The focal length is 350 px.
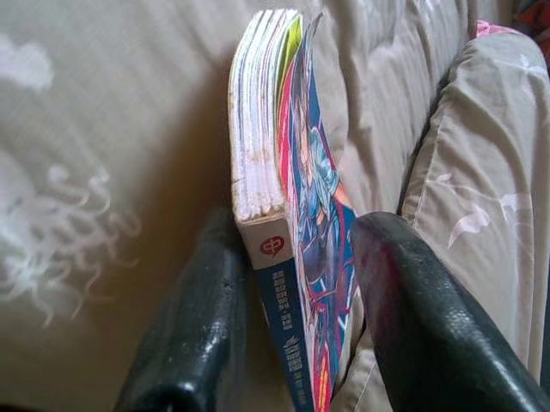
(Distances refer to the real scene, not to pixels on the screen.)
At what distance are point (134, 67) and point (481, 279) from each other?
352mm

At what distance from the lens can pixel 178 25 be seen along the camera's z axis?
0.371ft

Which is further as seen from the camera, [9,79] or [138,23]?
[138,23]

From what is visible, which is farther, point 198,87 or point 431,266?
point 198,87

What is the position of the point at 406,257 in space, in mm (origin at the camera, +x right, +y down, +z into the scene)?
(26, 10, 69)

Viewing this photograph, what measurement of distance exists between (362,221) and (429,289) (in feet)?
0.098

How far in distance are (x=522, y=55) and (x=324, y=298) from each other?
49.8 centimetres

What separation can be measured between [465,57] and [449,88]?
71mm

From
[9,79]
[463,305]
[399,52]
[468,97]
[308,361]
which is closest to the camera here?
[463,305]

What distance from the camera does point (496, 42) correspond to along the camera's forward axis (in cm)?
46.4

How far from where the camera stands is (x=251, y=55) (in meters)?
0.117

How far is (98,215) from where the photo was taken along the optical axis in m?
0.099

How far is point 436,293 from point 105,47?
10.5cm

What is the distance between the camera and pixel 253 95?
0.346 feet

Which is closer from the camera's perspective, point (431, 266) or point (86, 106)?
point (431, 266)

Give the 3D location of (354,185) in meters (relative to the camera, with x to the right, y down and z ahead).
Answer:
(0.056, -0.015, 0.244)

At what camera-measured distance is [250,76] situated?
11.1cm

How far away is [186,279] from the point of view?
0.212 ft

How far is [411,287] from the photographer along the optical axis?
0.210ft

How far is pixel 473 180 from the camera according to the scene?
356 mm

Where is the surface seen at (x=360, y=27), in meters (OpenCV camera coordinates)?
(0.055, -0.117, 0.219)

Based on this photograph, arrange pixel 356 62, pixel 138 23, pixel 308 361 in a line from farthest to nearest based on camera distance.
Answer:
pixel 356 62
pixel 308 361
pixel 138 23

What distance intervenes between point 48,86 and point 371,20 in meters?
0.215
